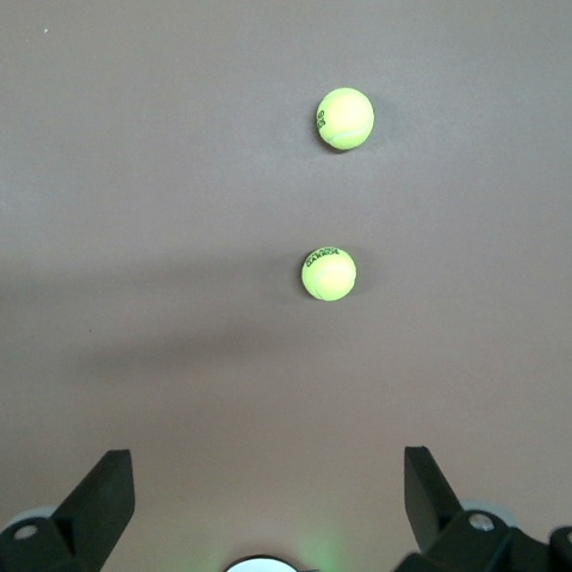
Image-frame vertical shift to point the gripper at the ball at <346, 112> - Up
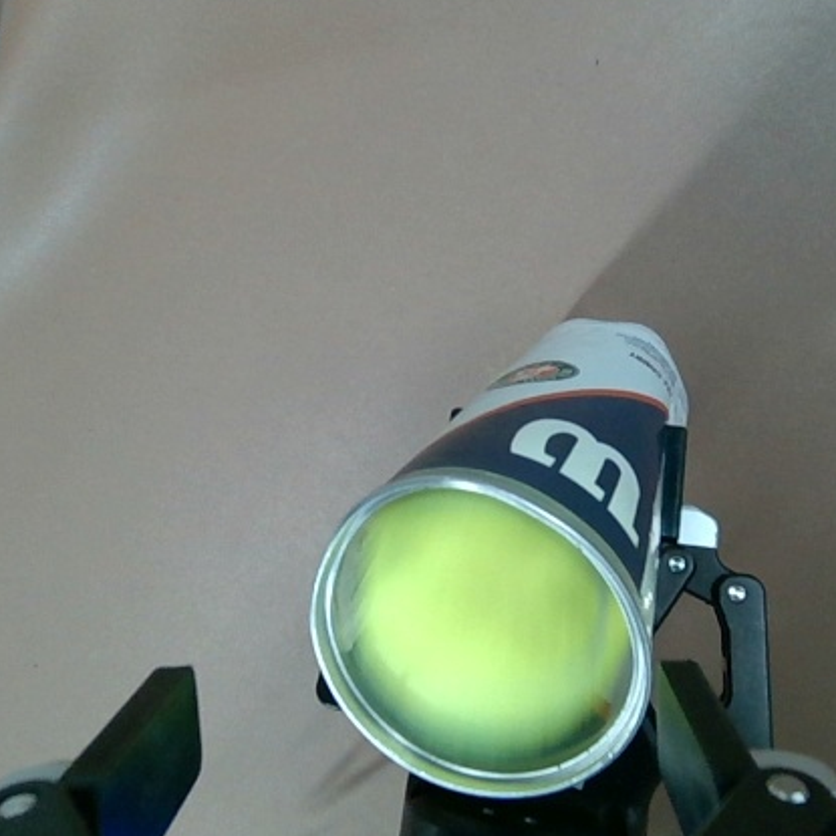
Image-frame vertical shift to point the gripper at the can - Up
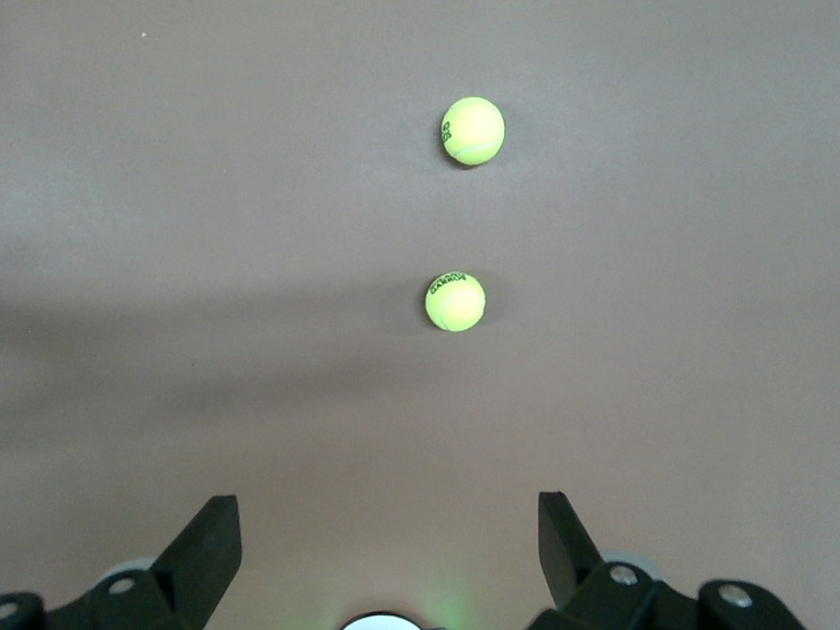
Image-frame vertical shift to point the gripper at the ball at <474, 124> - Up
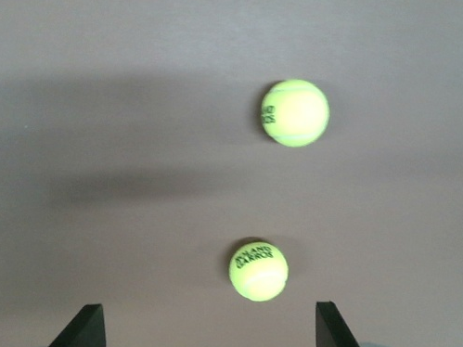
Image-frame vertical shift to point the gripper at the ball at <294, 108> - Up
